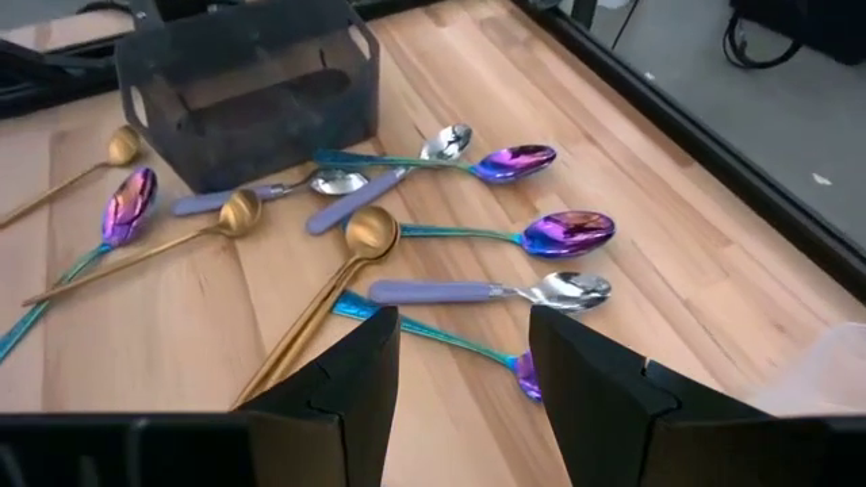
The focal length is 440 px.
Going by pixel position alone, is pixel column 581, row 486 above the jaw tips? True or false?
False.
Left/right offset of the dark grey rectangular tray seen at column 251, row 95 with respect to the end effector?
Left 19.3 centimeters.
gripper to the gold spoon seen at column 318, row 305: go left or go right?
Left.
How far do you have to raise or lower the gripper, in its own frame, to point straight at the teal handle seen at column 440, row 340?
Down 11.0 centimeters.
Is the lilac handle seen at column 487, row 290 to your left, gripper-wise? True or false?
False.
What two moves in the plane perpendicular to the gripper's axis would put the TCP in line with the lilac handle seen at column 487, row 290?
Right 3.0 centimeters, down 8.6 centimeters.
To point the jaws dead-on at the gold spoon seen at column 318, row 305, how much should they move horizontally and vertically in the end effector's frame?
Left 9.2 centimeters, down 9.6 centimeters.
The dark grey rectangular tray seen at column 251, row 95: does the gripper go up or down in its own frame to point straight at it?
Up.
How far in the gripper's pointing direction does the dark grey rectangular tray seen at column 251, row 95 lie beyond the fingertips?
37.0 centimeters.
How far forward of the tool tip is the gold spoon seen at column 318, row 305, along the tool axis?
18.6 centimeters.
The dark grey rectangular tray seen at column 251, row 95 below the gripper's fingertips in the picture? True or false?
False.
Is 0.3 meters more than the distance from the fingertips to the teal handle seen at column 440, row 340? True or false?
True.
